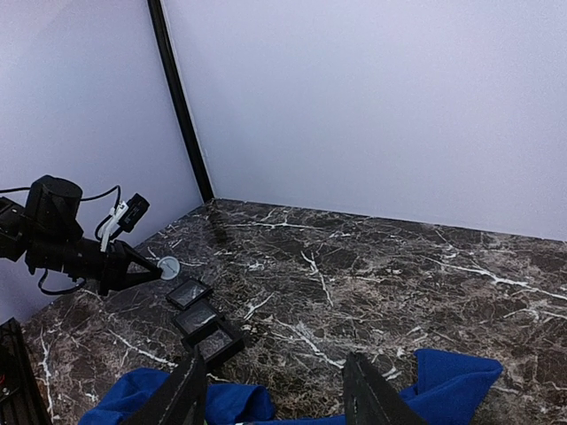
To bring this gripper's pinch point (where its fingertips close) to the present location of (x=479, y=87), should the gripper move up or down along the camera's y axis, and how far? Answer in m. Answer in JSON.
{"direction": "up", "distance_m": 0.264}

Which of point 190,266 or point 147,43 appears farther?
point 147,43

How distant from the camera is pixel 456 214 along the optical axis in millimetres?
527

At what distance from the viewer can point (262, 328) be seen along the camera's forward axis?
428 millimetres

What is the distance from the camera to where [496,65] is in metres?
0.365

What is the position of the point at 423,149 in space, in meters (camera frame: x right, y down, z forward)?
(0.279, -0.120, 0.519)

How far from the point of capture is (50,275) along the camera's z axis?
59.6 centimetres

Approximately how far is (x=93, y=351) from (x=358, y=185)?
2.051 feet

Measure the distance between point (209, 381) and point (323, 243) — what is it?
1.137 ft

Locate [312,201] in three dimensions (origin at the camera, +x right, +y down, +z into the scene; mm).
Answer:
(91, -28, 749)

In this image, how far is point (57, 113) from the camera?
1.933ft

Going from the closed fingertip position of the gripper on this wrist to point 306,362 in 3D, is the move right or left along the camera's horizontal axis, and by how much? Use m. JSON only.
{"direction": "right", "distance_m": 0.038}

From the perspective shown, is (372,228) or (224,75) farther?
(224,75)

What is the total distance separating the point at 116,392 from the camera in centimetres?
26.6

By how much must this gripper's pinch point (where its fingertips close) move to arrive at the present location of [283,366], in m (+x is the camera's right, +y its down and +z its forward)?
(0.009, 0.145, 0.262)

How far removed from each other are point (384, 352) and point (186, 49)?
2.909 feet

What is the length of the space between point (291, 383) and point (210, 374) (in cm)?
11.3

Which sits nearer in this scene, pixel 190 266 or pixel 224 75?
pixel 190 266

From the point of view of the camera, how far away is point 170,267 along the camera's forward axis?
462 millimetres

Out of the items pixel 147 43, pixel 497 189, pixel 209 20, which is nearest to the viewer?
pixel 497 189

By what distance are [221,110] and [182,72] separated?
0.658ft

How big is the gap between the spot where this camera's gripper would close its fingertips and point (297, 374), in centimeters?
28.8

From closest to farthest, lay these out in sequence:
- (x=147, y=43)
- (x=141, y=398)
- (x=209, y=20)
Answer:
(x=141, y=398)
(x=209, y=20)
(x=147, y=43)

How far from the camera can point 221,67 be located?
0.733 m

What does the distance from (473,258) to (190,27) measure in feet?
2.905

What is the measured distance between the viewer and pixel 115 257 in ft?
1.189

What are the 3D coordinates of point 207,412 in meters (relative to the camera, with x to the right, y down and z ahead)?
(-0.075, 0.220, 0.279)
